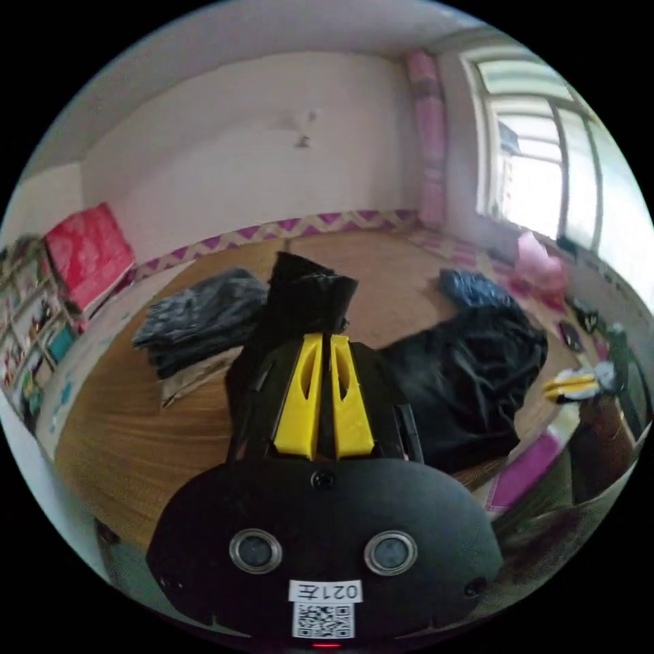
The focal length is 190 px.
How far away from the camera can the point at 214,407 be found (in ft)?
1.278

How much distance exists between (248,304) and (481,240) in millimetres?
1886

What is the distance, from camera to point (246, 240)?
177.1cm

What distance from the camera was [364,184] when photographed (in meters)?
1.596

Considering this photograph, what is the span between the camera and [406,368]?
1.434 ft

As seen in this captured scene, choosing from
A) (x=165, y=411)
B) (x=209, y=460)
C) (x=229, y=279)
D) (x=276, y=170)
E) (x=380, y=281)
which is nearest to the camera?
(x=209, y=460)

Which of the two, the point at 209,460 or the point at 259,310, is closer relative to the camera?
the point at 209,460

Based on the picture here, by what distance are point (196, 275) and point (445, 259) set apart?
175.8cm

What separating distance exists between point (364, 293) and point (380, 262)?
39.5 centimetres

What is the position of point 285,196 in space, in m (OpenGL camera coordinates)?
(-0.434, 1.335, -1.577)

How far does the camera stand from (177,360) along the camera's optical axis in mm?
402

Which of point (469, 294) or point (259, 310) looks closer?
point (259, 310)

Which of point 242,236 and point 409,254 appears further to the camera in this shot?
point 242,236

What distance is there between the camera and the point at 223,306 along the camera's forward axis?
476 millimetres

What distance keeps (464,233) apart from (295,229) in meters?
1.681

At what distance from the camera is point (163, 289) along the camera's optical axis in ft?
3.660

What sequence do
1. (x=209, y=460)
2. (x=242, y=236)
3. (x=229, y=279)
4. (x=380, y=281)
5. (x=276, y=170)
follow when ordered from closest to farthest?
(x=209, y=460)
(x=229, y=279)
(x=380, y=281)
(x=276, y=170)
(x=242, y=236)

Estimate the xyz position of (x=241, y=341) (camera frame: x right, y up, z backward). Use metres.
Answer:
(-0.233, -0.023, -0.474)

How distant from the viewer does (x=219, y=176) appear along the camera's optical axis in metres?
1.275

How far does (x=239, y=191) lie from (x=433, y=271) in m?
1.846

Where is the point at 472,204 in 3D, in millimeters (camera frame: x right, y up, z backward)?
(1254, 1134, -1177)

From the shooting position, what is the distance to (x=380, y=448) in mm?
60

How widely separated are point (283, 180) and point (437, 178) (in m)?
1.472
